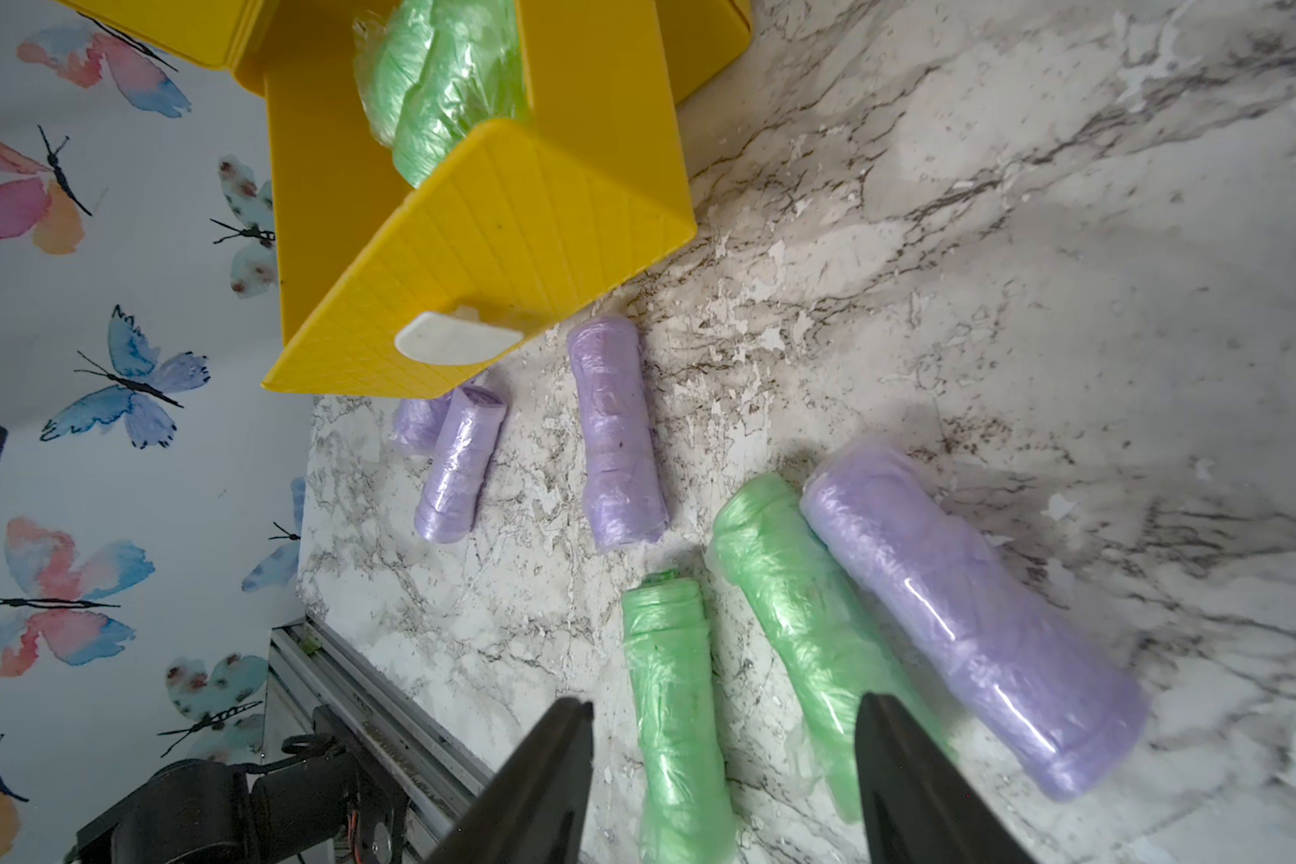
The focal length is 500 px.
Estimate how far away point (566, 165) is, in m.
0.115
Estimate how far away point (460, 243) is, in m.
0.138
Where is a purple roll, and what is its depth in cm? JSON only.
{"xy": [1066, 710], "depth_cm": 12.6}
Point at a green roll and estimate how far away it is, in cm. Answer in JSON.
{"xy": [688, 821], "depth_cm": 19.7}
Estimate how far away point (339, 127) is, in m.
0.243
